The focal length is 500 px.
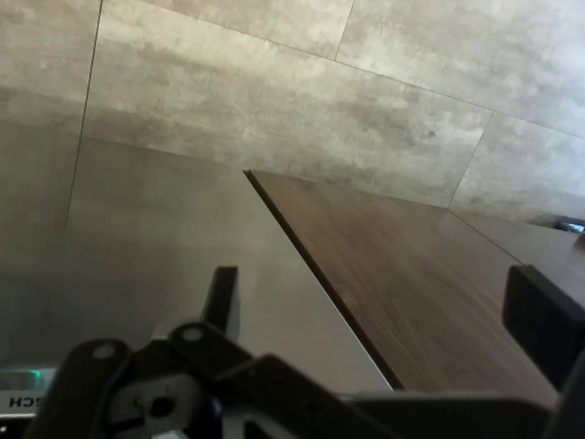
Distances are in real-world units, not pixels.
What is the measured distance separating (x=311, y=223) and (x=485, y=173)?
2.233ft

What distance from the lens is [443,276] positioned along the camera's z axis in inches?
30.37

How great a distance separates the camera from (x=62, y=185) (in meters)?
0.639

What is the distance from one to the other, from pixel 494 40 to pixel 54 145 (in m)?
0.941

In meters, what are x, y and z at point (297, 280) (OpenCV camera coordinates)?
(0.006, 0.074, 0.600)

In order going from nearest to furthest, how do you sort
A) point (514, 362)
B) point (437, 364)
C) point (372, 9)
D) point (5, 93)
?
point (437, 364), point (514, 362), point (5, 93), point (372, 9)

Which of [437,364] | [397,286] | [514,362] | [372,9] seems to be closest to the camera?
[437,364]

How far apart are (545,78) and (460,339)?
87.7 cm

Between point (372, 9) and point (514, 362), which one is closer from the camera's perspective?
point (514, 362)

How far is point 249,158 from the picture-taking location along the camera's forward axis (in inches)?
41.96

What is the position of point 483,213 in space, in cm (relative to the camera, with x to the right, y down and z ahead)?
(51.2, -1.5, 134.6)

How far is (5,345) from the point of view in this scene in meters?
0.362

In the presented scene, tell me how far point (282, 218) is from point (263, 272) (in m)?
0.198

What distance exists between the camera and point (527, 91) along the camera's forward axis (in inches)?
47.77

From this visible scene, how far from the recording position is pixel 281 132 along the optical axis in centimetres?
106.2

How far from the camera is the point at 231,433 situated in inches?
3.83

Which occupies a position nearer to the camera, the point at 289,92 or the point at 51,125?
the point at 51,125

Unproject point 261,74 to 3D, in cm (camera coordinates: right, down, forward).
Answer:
(-6.4, -29.1, 99.3)

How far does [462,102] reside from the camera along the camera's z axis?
3.840 feet

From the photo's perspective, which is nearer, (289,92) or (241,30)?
(241,30)

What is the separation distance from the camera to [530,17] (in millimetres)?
1125

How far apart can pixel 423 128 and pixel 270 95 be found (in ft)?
1.261

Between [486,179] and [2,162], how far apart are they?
1.095 meters
